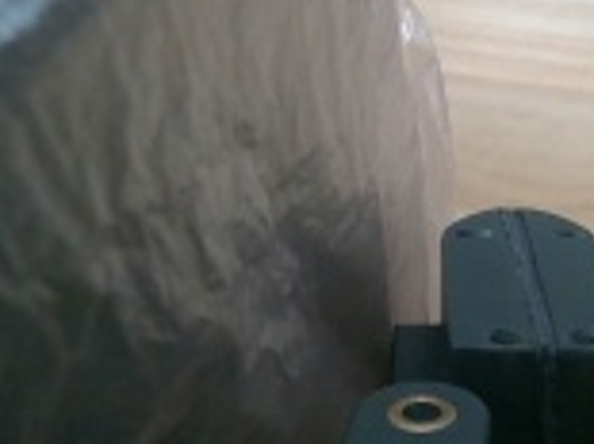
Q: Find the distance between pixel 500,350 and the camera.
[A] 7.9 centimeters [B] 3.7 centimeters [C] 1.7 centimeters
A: A
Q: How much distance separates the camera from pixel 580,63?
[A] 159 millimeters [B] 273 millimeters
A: B
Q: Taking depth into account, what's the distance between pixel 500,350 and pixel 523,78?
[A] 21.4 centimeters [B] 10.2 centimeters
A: A
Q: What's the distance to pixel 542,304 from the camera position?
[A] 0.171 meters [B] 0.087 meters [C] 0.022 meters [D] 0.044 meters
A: B
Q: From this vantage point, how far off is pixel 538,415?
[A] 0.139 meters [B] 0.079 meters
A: B
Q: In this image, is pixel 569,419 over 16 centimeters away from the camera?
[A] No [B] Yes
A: A
